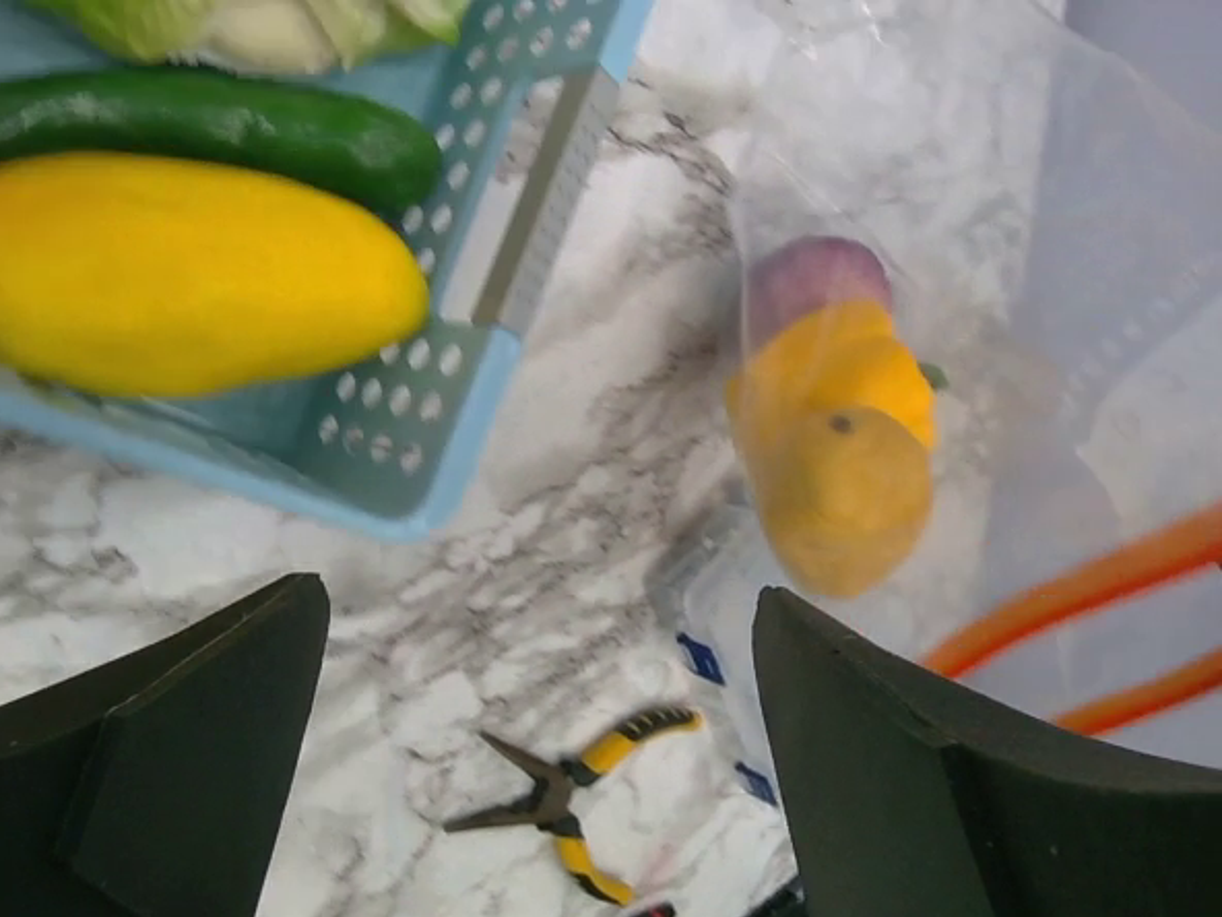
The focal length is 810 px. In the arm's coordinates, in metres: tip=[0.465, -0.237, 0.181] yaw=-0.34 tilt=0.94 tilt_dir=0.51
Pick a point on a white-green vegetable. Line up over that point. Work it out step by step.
White-green vegetable: pixel (242, 36)
Spot straight below the gripper: (342, 532)
Error right in the image ≈ -0.001 m
Error up in the image ≈ 0.123 m
Image right, in the arm's axes = (cos(yaw), sin(yaw)) = (cos(-0.34), sin(-0.34)) = (0.943, -0.333)
Image up, in the arm's axes = (-sin(yaw), cos(yaw)) = (0.333, 0.943)
Move = error right · image right + error up · image up = -0.001 · (0.943, -0.333) + 0.123 · (0.333, 0.943) = (0.040, 0.116) m
New position = tip + move = (0.465, -0.237) + (0.040, 0.116) = (0.505, -0.121) m
Distance to move = √(0.040² + 0.116²) = 0.123 m
Already lined up (within 0.02 m)? 0.123 ≥ 0.02, so no
